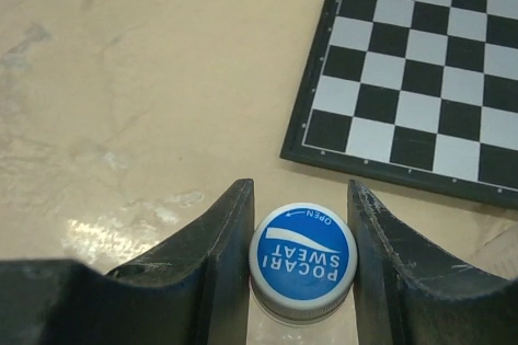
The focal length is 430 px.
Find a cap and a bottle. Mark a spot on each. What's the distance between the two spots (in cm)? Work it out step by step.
Cap: at (303, 257), depth ≈ 11.8 cm
Bottle: at (309, 288), depth ≈ 11.4 cm
Offset in the image plane ≈ 0.7 cm
Depth offset = 11.8 − 11.4 = 0.4 cm
Total distance = √(offset in the image plane² + depth offset²) = √(0.7² + 0.4²) = 0.8 cm
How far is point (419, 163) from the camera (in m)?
0.34
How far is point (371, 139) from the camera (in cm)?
35.5
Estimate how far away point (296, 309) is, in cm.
11.3
